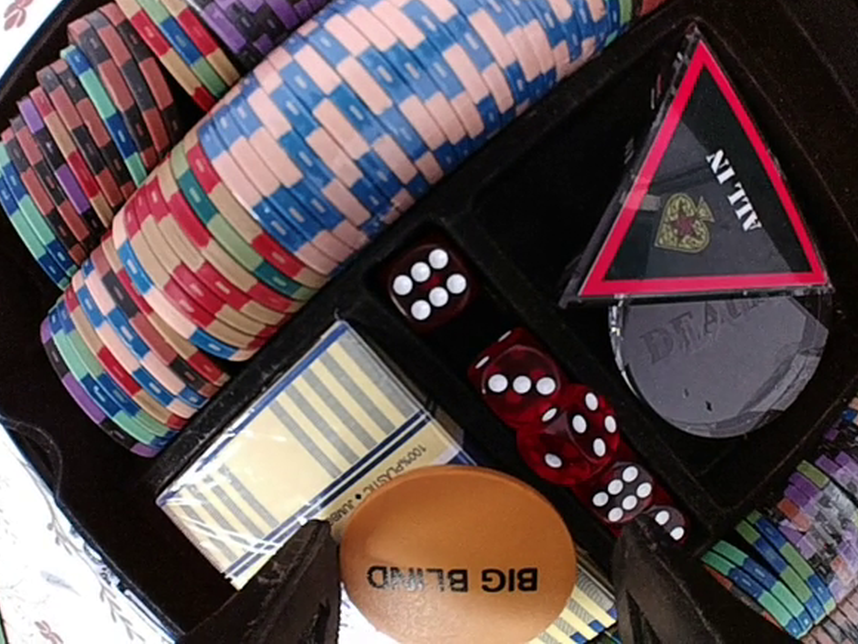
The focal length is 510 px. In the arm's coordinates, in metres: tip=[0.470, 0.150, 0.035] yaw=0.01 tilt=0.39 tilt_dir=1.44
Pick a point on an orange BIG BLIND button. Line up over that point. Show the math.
Orange BIG BLIND button: at (453, 570)
Where the gripper would land: (478, 543)
Gap right in the picture ≈ -0.005 m
Gap up in the picture ≈ -0.003 m
Picture right, in the arm's axes = (cos(yaw), sin(yaw)) = (cos(0.01), sin(0.01)) = (1.000, 0.010)
Picture up, in the arm's axes = (-sin(yaw), cos(yaw)) = (-0.010, 1.000)
Move = gap right * picture right + gap up * picture up = -0.005 * (1.000, 0.010) + (-0.003) * (-0.010, 1.000) = (-0.005, -0.003) m
Target = tip + move = (0.470, 0.150) + (-0.005, -0.003) = (0.465, 0.147) m
Distance to move = sqrt((-0.005)^2 + (-0.003)^2) = 0.006 m
Lined up before the move (within 0.02 m)? 0.006 < 0.02, so yes
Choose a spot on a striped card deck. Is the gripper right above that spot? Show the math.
Striped card deck: at (292, 461)
Where the gripper would land: (478, 543)
Gap right in the picture ≈ -0.037 m
Gap up in the picture ≈ 0.018 m
Picture right, in the arm's axes = (cos(yaw), sin(yaw)) = (cos(0.01), sin(0.01)) = (1.000, 0.010)
Picture up, in the arm's axes = (-sin(yaw), cos(yaw)) = (-0.010, 1.000)
Move = gap right * picture right + gap up * picture up = -0.037 * (1.000, 0.010) + 0.018 * (-0.010, 1.000) = (-0.037, 0.018) m
Target = tip + move = (0.470, 0.150) + (-0.037, 0.018) = (0.433, 0.168) m
Distance to move = sqrt((-0.037)^2 + 0.018^2) = 0.041 m
Lined up (within 0.02 m)? 0.041 >= 0.02, so no
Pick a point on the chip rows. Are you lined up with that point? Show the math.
Chip rows: at (366, 111)
Where the gripper would land: (478, 543)
Gap right in the picture ≈ -0.016 m
Gap up in the picture ≈ 0.079 m
Picture right, in the arm's axes = (cos(yaw), sin(yaw)) = (cos(0.01), sin(0.01)) = (1.000, 0.010)
Picture up, in the arm's axes = (-sin(yaw), cos(yaw)) = (-0.010, 1.000)
Move = gap right * picture right + gap up * picture up = -0.016 * (1.000, 0.010) + 0.079 * (-0.010, 1.000) = (-0.017, 0.079) m
Target = tip + move = (0.470, 0.150) + (-0.017, 0.079) = (0.453, 0.229) m
Distance to move = sqrt((-0.017)^2 + 0.079^2) = 0.081 m
Lined up (within 0.02 m)? 0.081 >= 0.02, so no
